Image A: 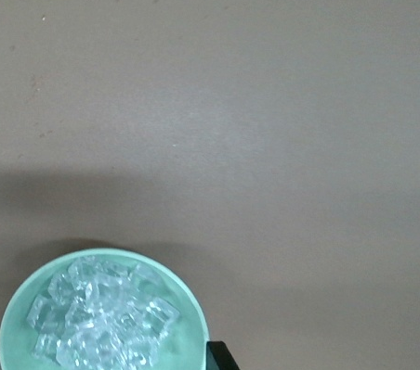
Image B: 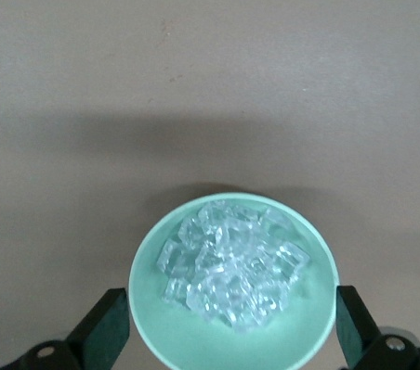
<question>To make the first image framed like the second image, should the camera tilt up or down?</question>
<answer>down</answer>
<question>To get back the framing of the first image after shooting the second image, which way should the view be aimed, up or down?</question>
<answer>up</answer>
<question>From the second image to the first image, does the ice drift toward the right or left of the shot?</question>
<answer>left</answer>
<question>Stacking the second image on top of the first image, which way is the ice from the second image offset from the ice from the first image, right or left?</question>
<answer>right</answer>
